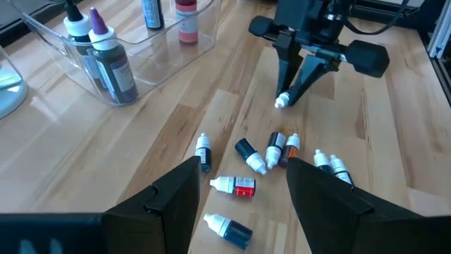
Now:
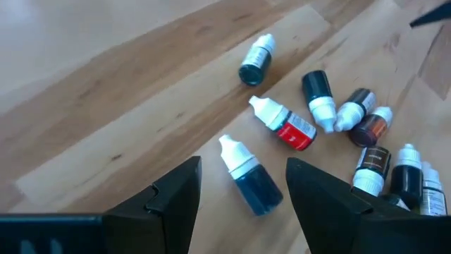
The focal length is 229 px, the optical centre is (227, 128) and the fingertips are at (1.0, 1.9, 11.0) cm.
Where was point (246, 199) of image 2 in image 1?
[234, 244]
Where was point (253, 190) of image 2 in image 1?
[236, 237]
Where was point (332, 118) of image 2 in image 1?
[262, 164]
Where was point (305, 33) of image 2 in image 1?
[225, 112]
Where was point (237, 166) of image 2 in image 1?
[220, 228]
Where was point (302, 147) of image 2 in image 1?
[252, 193]
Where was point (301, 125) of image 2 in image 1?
[244, 182]
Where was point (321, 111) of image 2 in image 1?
[254, 163]
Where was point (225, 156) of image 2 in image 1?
[211, 226]
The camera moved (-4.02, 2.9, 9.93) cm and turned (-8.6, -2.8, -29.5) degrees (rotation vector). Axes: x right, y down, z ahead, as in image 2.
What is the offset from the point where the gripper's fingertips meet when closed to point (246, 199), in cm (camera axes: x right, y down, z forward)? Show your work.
Match in image 1: (234, 244)
Lens distortion: small
Without the rotation = (234, 244) rotated by (8.6, 2.8, 29.5) degrees = (198, 197)
Parallax in x = 198 - 246 = -48 px
Pixels from centre = 198 - 227 = -29 px
Depth = (focal length · move right - pixels from centre · move ahead) / parallax = (229 · (-4.02) - (-29) · 9.93) / (-48) = (-920.58 - (-287.97)) / (-48) = -632.61 / (-48) = 13.2 cm
Right of the camera = (x - centre x) · depth / focal length = (246 - 227) · 13.2 / 229 = 1.1 cm
Down from the camera = (y - centre y) · depth / focal length = (199 - 128) · 13.2 / 229 = 4.1 cm
From the fingertips = (right, down, depth) - fingertips = (1.1, 4.1, 13.2) - (1.0, 1.9, 11.0) = (0.1, 2.2, 2.2) cm
Between the fingers? no
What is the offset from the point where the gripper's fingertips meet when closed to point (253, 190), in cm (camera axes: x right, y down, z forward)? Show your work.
Match in image 1: (236, 237)
Lens distortion: small
Without the rotation = (236, 237) rotated by (8.6, 2.8, 29.5) degrees = (203, 192)
Parallax in x = 203 - 253 = -50 px
Pixels from centre = 203 - 227 = -24 px
Depth = (focal length · move right - pixels from centre · move ahead) / parallax = (229 · (-4.02) - (-24) · 9.93) / (-50) = (-920.58 - (-238.32)) / (-50) = -682.26 / (-50) = 13.6 cm
Right of the camera = (x - centre x) · depth / focal length = (253 - 227) · 13.6 / 229 = 1.5 cm
Down from the camera = (y - centre y) · depth / focal length = (190 - 128) · 13.6 / 229 = 3.7 cm
From the fingertips = (right, down, depth) - fingertips = (1.5, 3.7, 13.6) - (1.0, 1.9, 11.0) = (0.5, 1.8, 2.6) cm
Between the fingers? no
